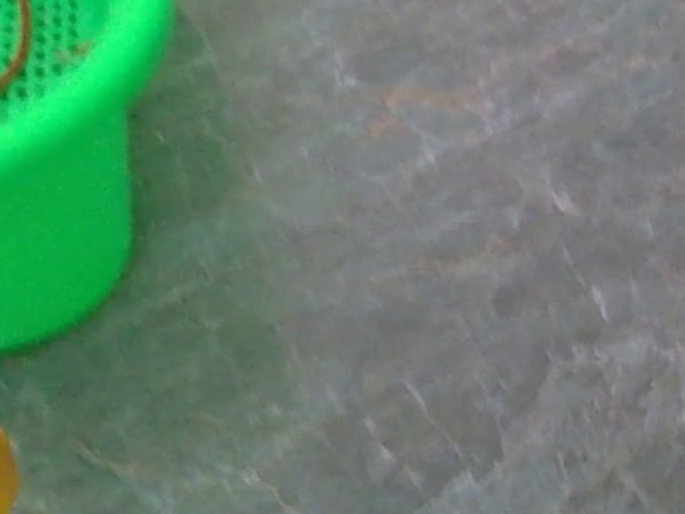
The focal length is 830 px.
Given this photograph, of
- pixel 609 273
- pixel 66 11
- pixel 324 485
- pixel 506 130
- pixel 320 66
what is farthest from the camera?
pixel 66 11

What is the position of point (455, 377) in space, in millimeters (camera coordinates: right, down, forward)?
(32, 33, 234)

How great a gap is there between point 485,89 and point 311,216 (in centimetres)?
8.9

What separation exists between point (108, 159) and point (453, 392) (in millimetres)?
113

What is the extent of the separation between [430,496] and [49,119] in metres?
0.127

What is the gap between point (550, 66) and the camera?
12.43 inches

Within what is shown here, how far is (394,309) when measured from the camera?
251 millimetres

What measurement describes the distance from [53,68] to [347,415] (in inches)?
7.83

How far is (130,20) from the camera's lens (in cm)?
19.0

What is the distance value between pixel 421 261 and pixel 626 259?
64 mm

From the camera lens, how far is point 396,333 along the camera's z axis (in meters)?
0.245

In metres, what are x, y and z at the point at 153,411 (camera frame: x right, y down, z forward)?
(-0.051, 0.041, 0.239)

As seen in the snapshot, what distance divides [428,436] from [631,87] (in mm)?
163

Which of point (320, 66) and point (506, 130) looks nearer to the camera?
point (506, 130)

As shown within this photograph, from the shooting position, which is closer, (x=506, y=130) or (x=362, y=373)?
(x=362, y=373)

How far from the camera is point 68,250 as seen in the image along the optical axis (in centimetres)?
22.9

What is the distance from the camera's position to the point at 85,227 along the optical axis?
231mm

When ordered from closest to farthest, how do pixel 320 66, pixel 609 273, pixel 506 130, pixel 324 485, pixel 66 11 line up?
1. pixel 324 485
2. pixel 609 273
3. pixel 506 130
4. pixel 320 66
5. pixel 66 11

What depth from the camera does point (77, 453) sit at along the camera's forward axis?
0.767ft

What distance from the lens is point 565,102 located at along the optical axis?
302 mm

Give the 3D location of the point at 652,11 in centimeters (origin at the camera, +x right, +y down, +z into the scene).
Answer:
(13.2, -10.5, 33.3)

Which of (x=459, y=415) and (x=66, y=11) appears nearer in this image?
(x=459, y=415)

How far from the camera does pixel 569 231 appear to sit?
10.32 inches
